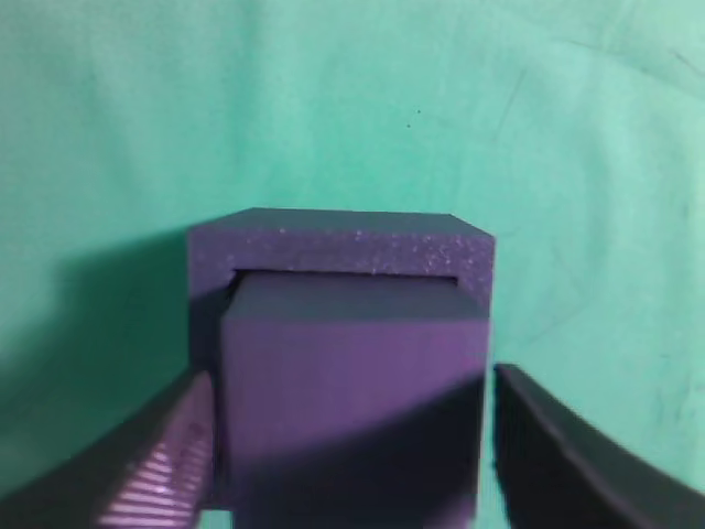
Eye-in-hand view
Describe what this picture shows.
A dark purple block sits between two blurry gripper fingers, in front of a matching purple frame on a wrinkled green surface.
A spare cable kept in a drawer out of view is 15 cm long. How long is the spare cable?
The spare cable is 15 cm long.
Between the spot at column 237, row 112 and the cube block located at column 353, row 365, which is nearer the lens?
cube block located at column 353, row 365
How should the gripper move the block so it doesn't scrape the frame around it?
Slowly and straight, without tilting.
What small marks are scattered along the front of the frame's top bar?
Specks
